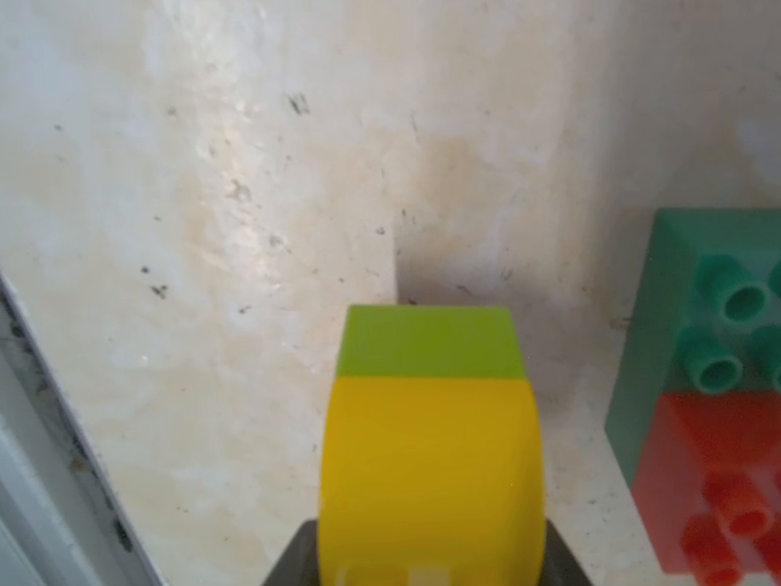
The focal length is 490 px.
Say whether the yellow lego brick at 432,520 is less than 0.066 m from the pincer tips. yes
